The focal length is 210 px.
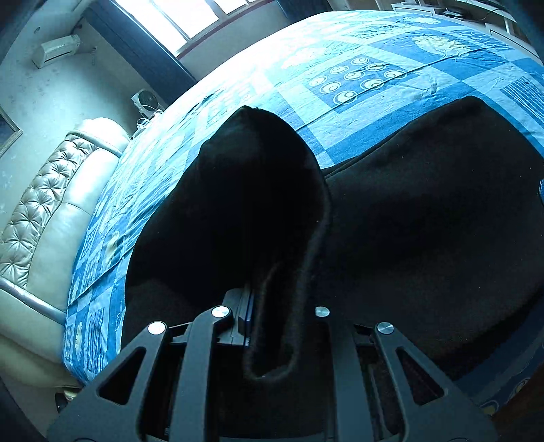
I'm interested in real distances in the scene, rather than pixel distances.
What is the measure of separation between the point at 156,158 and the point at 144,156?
25.4 centimetres

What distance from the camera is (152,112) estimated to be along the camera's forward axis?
200.2 centimetres

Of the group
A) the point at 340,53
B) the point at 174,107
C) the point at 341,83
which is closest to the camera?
the point at 341,83

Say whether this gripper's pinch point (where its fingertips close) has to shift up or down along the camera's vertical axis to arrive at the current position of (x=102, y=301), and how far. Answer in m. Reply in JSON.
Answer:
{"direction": "down", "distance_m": 0.145}

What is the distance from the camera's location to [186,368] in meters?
0.05

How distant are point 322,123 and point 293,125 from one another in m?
0.04

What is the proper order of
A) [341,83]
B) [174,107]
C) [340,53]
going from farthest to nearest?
[174,107], [340,53], [341,83]

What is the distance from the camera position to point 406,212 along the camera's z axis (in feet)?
0.30

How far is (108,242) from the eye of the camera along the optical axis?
46.4 cm

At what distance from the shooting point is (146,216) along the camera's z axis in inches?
14.21

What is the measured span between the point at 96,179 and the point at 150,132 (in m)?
0.51

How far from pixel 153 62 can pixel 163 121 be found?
1973 mm

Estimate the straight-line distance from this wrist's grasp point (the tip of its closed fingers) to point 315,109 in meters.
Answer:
0.22

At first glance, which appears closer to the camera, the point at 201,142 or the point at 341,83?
the point at 341,83

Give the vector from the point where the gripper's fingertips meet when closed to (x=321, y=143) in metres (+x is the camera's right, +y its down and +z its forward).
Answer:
(0.052, -0.113, 0.072)

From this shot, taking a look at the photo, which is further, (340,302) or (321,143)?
(321,143)

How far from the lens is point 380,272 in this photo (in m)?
0.09

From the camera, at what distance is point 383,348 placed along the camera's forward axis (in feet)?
0.17

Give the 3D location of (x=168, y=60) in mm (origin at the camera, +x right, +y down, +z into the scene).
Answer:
(-1335, -2057, 1868)

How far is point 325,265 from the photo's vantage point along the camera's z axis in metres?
0.11

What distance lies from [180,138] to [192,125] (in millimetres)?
51

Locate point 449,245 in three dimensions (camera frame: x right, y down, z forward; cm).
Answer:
(9.0, 1.3, 7.7)

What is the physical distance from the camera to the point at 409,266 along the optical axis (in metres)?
0.09

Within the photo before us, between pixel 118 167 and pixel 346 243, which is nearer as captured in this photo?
pixel 346 243

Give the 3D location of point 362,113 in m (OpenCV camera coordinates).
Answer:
(0.100, -0.116, 0.193)

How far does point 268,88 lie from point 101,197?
3.951 feet

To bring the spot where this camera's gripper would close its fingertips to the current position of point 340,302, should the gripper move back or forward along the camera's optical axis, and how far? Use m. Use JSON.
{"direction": "back", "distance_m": 0.035}
